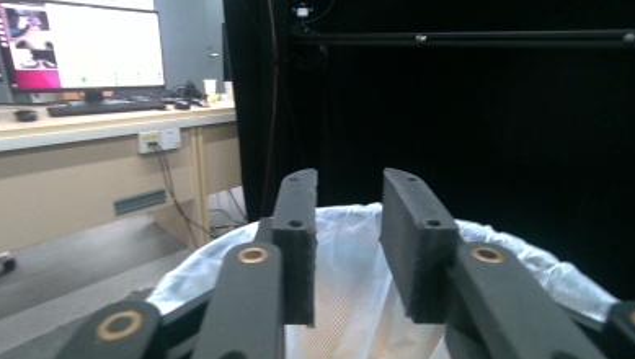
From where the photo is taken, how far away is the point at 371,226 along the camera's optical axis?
0.911 ft

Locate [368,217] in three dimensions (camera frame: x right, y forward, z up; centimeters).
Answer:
(3.9, 27.7, -3.0)

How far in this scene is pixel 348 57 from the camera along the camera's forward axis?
134.2cm

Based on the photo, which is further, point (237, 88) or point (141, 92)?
point (141, 92)

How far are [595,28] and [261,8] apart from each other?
3.314 ft

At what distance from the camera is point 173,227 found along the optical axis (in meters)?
1.94

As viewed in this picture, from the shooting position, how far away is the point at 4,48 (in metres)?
1.32

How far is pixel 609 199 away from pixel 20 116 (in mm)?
1843

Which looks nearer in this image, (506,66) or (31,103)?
(506,66)

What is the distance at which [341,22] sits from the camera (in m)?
1.30

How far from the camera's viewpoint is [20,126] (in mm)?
1171

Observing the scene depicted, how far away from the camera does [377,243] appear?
278 mm

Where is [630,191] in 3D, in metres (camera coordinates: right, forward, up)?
(0.756, 0.856, -0.030)

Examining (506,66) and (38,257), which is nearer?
(506,66)

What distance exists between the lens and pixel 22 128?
114.6cm

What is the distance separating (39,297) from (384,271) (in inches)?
67.46

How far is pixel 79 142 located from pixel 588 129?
1.58 meters
